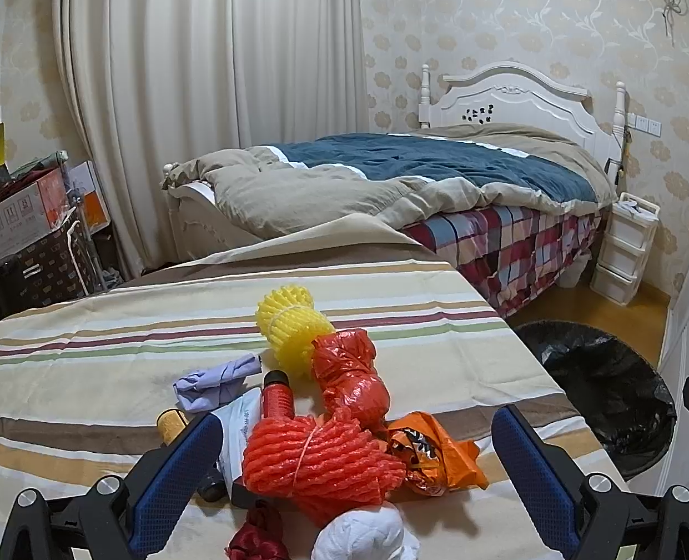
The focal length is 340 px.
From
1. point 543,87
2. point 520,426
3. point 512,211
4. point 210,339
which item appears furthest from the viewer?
point 543,87

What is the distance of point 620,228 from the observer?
4.428 ft

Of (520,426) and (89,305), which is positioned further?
(89,305)

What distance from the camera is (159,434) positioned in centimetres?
20.8

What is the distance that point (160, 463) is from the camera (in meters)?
0.07

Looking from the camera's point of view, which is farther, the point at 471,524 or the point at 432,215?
the point at 432,215

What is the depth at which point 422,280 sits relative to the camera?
0.39m

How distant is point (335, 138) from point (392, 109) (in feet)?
3.26

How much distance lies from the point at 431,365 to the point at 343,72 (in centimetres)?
250.1

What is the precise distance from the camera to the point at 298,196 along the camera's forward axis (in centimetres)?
60.2

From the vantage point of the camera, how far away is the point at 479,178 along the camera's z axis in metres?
0.75

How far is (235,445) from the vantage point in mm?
174

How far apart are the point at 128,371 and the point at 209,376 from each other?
10.9 cm

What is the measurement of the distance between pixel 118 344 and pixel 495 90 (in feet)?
8.24

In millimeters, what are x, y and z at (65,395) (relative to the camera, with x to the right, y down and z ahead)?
(-273, 102, 234)

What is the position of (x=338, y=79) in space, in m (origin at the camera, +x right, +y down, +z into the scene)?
(-0.048, -1.474, 2.186)

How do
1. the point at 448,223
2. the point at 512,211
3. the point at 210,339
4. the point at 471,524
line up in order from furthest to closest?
1. the point at 512,211
2. the point at 448,223
3. the point at 210,339
4. the point at 471,524

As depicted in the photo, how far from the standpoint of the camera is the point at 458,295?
0.36 meters

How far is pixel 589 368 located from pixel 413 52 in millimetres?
2741

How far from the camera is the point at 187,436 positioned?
0.09 m

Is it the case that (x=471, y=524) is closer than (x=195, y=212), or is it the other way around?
(x=471, y=524)

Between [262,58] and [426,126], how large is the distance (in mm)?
1396

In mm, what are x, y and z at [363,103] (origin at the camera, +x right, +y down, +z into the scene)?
(139, -1390, 2423)
